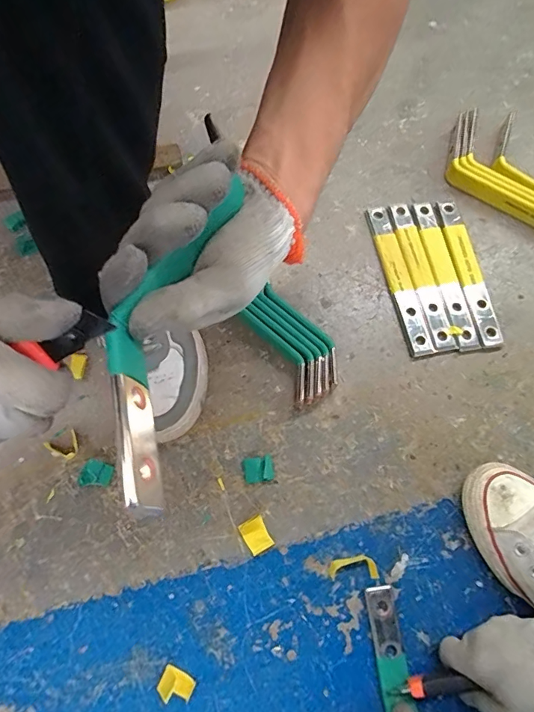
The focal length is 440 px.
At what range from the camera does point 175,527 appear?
1.565ft

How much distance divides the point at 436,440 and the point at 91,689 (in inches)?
17.31

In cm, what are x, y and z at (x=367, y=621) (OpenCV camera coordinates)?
(10.3, 27.3, 45.2)

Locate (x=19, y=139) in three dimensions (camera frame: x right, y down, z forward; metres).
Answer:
(-0.203, -0.177, 0.360)

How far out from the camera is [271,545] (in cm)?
47.4

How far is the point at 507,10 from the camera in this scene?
0.732m

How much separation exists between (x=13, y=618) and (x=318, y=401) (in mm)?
388

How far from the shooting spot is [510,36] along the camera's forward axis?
27.77 inches

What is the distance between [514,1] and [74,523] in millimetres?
1021

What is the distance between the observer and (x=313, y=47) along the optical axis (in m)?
0.280

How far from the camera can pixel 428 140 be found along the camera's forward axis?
637mm

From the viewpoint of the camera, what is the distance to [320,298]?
566 millimetres

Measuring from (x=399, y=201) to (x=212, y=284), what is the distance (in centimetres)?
45.1

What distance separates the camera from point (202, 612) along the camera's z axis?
45.2cm

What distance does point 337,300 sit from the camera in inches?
22.31

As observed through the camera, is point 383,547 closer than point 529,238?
Yes

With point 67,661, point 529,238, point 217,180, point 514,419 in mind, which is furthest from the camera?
point 529,238

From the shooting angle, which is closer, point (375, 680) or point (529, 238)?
point (375, 680)

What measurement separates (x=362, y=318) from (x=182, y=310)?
35.7 centimetres

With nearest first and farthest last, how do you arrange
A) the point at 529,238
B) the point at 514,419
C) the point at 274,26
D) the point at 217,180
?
the point at 217,180
the point at 514,419
the point at 529,238
the point at 274,26

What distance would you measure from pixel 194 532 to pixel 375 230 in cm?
43.8

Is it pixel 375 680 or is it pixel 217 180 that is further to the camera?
pixel 375 680

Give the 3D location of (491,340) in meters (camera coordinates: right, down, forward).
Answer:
(0.278, -0.019, 0.543)
